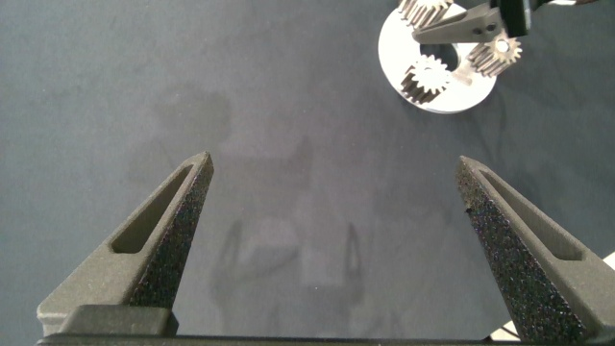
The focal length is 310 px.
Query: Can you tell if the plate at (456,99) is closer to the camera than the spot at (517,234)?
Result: Nope
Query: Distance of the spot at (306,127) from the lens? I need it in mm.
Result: That's 280 mm.
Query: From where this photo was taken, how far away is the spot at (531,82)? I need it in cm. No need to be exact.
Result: About 33 cm.
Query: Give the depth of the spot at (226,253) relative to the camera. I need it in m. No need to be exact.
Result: 0.25 m or so.
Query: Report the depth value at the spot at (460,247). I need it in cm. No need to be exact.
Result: Roughly 28 cm from the viewpoint.
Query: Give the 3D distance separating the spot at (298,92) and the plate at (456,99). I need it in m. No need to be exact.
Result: About 0.15 m.
